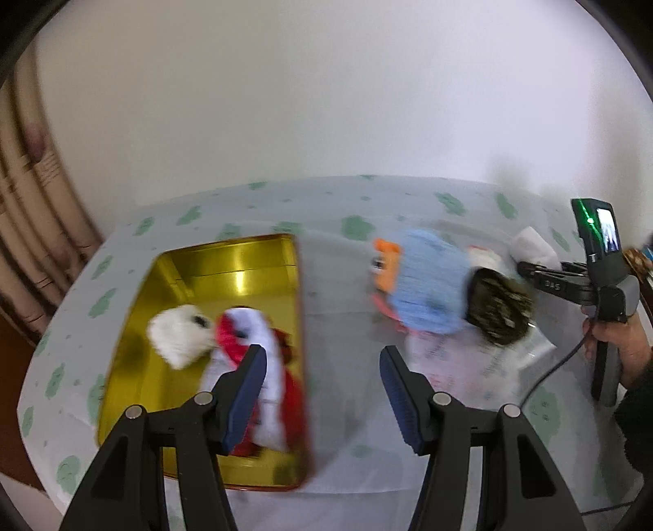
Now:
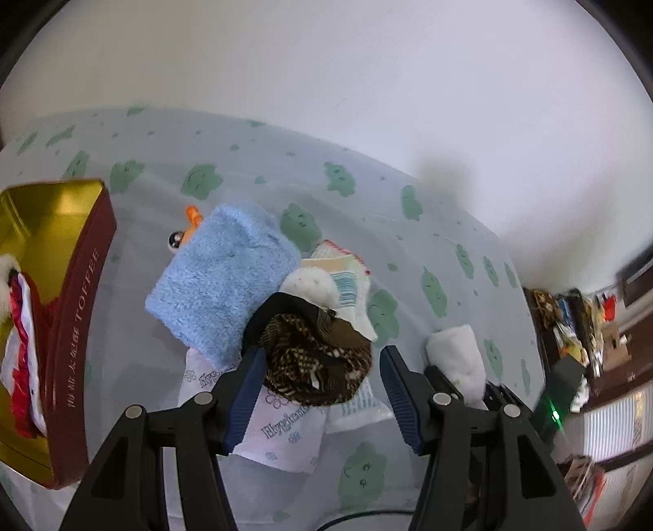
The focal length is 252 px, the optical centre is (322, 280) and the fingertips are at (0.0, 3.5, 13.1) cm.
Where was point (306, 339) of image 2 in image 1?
[501, 292]
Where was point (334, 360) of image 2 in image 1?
[517, 302]
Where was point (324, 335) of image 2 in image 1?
[509, 286]
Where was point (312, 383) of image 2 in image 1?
[507, 321]
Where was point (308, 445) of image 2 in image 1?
[511, 377]
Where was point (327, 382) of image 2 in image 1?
[514, 320]
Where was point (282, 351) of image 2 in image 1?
[490, 304]
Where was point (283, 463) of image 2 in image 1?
[498, 399]
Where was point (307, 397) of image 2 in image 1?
[506, 336]
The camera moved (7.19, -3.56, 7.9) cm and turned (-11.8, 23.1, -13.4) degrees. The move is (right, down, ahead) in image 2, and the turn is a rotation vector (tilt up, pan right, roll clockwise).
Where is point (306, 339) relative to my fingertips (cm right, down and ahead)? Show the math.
In image 1: (501, 292)
Lens distortion: too large to triangulate
Depth: about 12.5 cm
Right of the camera = (x - centre x) * depth / focal length = (306 - 322) * 12.5 / 252 = -0.8 cm
Down from the camera = (y - centre y) * depth / focal length = (339 - 280) * 12.5 / 252 = 2.9 cm
From the fingertips = (right, down, depth) - fingertips = (-0.8, 2.9, 12.5) - (0.0, 3.5, 13.1) = (-0.8, -0.6, -0.6) cm
Between the fingers? yes
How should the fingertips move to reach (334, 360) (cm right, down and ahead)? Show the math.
In image 1: (517, 302)
Lens distortion: too large to triangulate
Depth: about 13.1 cm
Right of the camera = (x - centre x) * depth / focal length = (334 - 322) * 13.1 / 252 = 0.6 cm
Down from the camera = (y - centre y) * depth / focal length = (360 - 280) * 13.1 / 252 = 4.2 cm
From the fingertips = (right, down, depth) - fingertips = (0.6, 4.2, 13.1) - (0.0, 3.5, 13.1) = (0.6, 0.7, 0.0) cm
Between the fingers? yes
